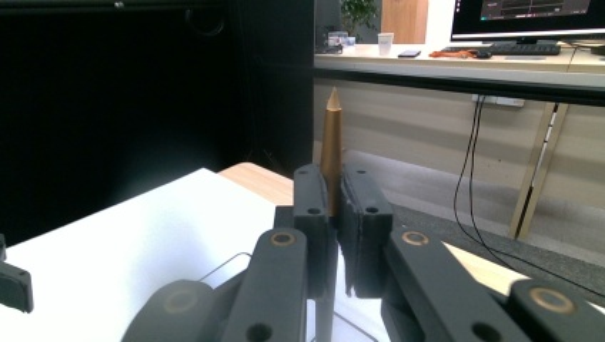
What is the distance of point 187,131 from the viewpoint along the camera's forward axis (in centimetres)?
141.9

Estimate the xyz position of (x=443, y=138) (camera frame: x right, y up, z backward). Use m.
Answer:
(0.614, 0.136, -1.347)

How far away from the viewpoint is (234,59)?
150.4cm

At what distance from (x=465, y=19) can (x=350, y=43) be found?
0.722 metres

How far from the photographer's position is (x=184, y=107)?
4.548 feet

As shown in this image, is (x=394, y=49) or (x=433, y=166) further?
(x=394, y=49)

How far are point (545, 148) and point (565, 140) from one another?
0.063 meters

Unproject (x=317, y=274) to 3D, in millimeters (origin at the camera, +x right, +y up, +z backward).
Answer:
(4, -27, -81)

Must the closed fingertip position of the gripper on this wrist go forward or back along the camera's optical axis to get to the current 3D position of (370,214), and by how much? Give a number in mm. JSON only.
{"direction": "back", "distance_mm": 38}

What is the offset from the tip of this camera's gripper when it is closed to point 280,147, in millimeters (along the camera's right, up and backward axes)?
(-115, 118, -1410)

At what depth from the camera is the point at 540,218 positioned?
1.417m

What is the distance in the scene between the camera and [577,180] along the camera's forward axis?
1106mm

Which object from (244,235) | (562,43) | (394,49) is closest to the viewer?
(244,235)

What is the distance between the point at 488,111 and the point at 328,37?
1.156m

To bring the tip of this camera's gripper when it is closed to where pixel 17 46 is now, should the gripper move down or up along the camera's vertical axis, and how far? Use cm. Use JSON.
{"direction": "up", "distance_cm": 38.9}

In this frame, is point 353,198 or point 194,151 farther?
point 194,151

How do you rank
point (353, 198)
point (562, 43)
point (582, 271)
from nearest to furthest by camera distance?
point (353, 198) → point (582, 271) → point (562, 43)

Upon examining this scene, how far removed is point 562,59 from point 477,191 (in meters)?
0.641

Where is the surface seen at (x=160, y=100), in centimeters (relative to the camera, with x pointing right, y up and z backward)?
(-59.5, 29.4, -130.0)

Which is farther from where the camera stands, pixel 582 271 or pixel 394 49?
pixel 394 49

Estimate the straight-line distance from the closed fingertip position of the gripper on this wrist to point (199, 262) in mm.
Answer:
324

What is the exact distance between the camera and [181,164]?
4.684 ft

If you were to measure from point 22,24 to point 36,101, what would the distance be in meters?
0.231

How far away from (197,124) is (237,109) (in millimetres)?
233

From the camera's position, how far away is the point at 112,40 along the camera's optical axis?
1130 mm

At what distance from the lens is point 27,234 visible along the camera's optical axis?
107.7 cm

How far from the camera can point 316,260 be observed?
3.10 inches
